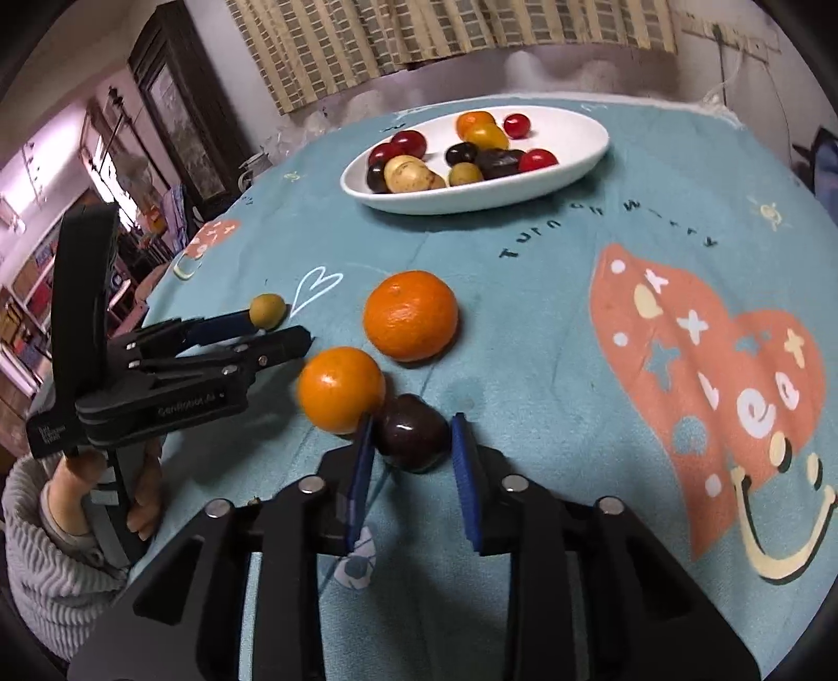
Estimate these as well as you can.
> Set the gripper width for the small orange near <342, 389>: how wide is it? Roughly is fine.
approximately 0.04 meters
> What depth does the camera see the dark plum near <414, 439> at? Roughly is fine.
approximately 0.11 meters
> Estimate depth: the small orange near <342, 389>. Roughly is fine.
approximately 0.12 meters
